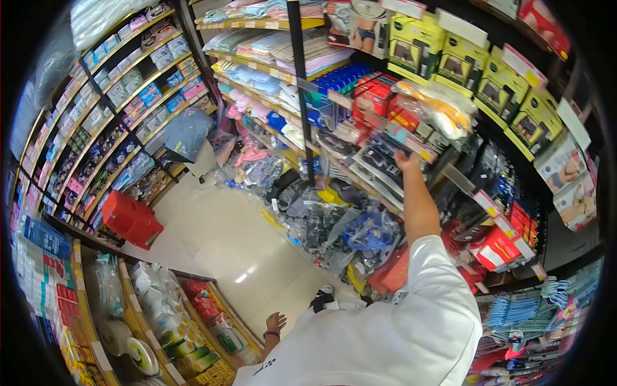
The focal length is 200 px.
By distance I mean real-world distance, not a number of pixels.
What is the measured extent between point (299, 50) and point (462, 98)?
56.5 cm

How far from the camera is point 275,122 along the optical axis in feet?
3.753

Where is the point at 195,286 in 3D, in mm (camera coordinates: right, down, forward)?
(-842, 671, 1164)

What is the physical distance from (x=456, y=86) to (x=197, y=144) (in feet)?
6.028

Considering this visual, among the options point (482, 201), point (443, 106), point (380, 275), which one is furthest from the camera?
point (380, 275)

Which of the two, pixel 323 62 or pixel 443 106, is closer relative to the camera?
pixel 443 106

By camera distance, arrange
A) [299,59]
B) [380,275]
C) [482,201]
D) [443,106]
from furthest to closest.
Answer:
[380,275] → [299,59] → [443,106] → [482,201]

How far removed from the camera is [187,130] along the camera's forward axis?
4.816 feet

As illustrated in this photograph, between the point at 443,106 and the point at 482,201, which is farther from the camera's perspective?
the point at 443,106

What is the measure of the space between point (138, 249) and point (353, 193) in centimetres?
224.6

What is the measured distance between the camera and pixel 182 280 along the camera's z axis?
1.027 meters

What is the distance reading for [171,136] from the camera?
1.456 metres

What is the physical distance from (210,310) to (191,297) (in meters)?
0.166

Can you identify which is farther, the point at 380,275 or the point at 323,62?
the point at 380,275

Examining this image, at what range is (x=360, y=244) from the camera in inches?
42.45

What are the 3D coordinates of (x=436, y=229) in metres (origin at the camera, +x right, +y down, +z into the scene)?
(0.281, 0.075, 0.366)

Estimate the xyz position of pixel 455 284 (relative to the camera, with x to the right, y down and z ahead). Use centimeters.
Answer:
(20.3, 12.3, 19.7)

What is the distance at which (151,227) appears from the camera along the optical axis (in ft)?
5.091

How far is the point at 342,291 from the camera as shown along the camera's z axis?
1.357m

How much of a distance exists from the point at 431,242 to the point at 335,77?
695mm

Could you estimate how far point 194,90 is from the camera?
1.508m

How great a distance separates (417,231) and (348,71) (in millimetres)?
694

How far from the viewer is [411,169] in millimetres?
537
